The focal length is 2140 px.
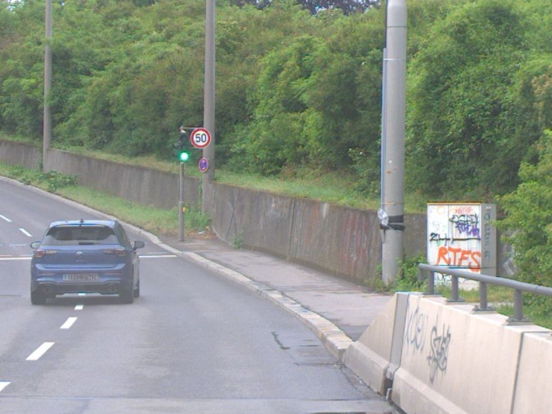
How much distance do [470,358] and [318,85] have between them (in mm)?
37946

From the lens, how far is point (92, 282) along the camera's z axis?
35.4 meters

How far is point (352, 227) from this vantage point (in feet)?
148

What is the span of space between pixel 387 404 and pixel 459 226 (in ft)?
65.2

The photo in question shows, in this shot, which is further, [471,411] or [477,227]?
[477,227]

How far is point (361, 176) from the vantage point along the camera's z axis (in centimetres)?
5518

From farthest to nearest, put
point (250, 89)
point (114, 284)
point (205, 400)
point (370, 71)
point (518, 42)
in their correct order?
point (250, 89) > point (370, 71) > point (518, 42) > point (114, 284) > point (205, 400)

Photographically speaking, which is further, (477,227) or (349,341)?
(477,227)

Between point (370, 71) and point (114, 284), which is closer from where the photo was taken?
point (114, 284)

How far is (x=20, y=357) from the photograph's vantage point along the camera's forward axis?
2255 cm

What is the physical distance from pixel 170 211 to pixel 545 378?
56443 mm

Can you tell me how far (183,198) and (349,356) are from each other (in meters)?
49.2

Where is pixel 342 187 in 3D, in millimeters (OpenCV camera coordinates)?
(1515, -439, 48433)

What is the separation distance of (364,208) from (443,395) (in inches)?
1124

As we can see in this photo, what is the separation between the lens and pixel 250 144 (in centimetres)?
6836

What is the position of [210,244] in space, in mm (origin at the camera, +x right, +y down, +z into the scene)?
(-1807, 1029, 59120)

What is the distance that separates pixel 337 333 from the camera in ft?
87.8

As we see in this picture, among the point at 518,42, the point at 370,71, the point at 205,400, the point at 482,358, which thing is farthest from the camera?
the point at 370,71

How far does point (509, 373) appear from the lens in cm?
1266

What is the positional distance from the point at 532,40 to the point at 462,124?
2043mm

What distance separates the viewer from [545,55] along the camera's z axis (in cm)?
3962

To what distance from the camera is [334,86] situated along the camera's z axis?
5016cm

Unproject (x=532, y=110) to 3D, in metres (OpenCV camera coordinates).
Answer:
(4.64, -1.74, 38.89)
